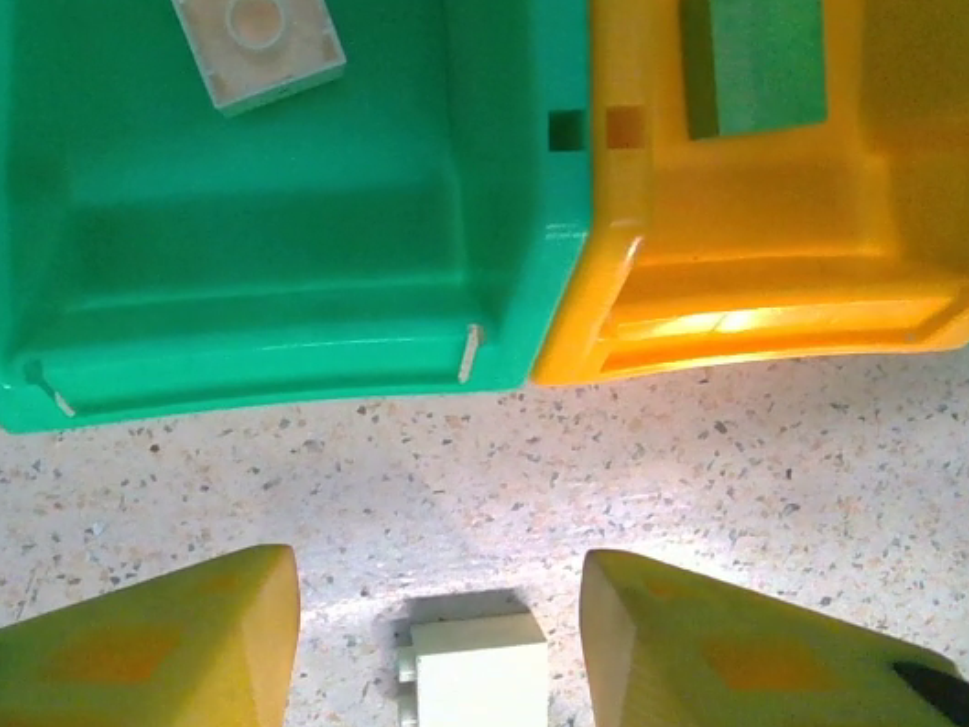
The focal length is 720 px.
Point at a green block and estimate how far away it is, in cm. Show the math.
Pixel: (751, 32)
Endpoints: (684, 53), (823, 43)
Size in pixels = √((823 - 684)² + (53 - 43)²) = 139 px
Actual size ≈ 3.5 cm
Distance from the camera = focal length × actual size / size in pixels = 720 × 3.5 / 139 = 18.1 cm
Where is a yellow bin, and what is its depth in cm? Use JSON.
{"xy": [854, 233], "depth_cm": 20.4}
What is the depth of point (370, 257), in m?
0.190
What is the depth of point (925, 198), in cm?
18.5
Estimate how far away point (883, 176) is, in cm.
19.8
